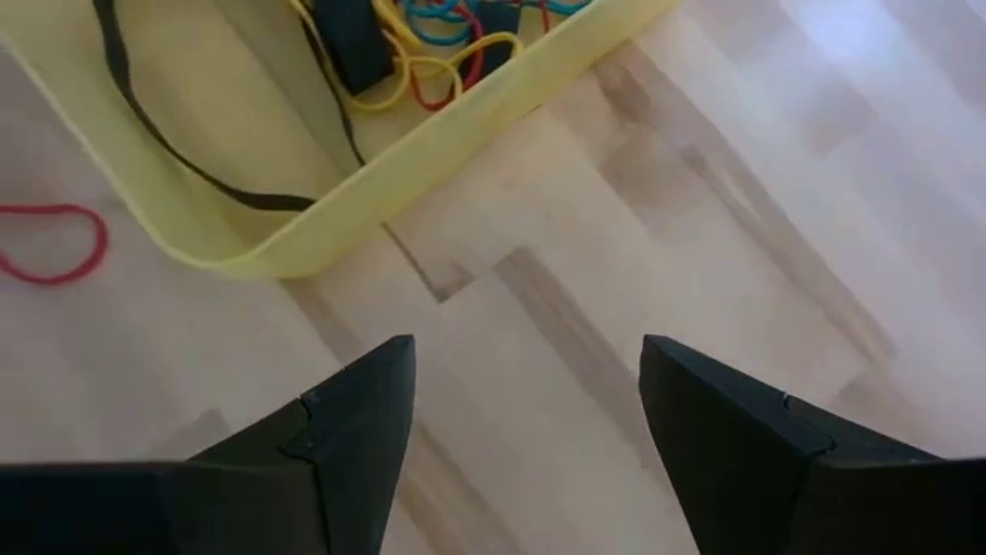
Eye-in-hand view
What's the left/right, up/down, in/out move that gets the jaws onto the yellow bin located at (234,94)? For the tool tip to get to the yellow bin located at (234,94), move it 11.6cm to the left, 5.4cm up and 12.2cm forward.
